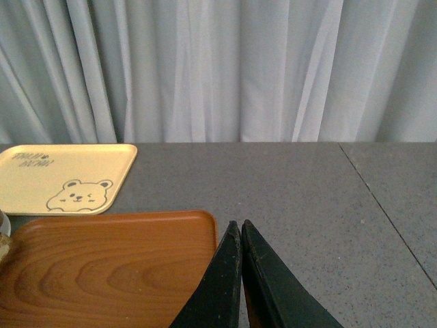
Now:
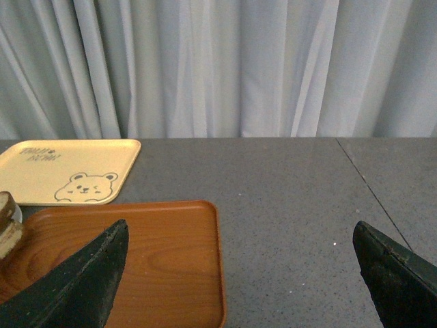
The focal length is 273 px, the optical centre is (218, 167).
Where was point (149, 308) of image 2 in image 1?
out of view
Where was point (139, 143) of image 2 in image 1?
[135, 148]
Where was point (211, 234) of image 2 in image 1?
[209, 246]
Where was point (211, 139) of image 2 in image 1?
[210, 144]
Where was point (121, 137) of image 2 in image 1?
[117, 141]
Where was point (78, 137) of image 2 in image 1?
[72, 141]
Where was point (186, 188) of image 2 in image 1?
[184, 196]
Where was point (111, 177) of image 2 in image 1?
[106, 184]
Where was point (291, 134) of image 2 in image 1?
[292, 139]
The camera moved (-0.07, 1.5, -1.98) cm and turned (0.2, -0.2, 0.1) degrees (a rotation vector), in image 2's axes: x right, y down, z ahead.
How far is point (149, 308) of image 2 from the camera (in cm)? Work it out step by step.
Match in image 1: out of view, so can't triangulate
Depth by eye ≈ 32.1 cm
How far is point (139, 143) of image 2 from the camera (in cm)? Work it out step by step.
Match in image 1: (135, 148)
Lens distortion: small
With the camera's turn undone = (135, 148) rotated by (-0.2, 0.2, -0.1) degrees = (136, 149)
Parallax in y = 149 - 143 = 6 px, too small to triangulate
Depth by eye ≈ 64.1 cm
